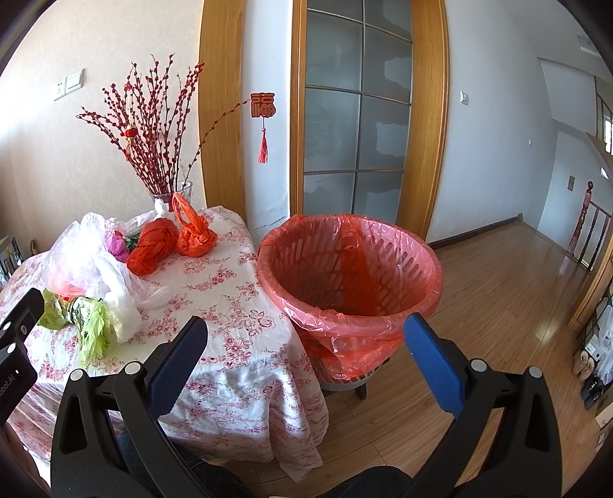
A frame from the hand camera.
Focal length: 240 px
pixel <227, 136> or pixel <362, 353> farther away:
pixel <227, 136>
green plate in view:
no
spatial distance the bin at <348, 284> to pixel <431, 109>:
1357 mm
pixel <326, 215> camera distance:
457 mm
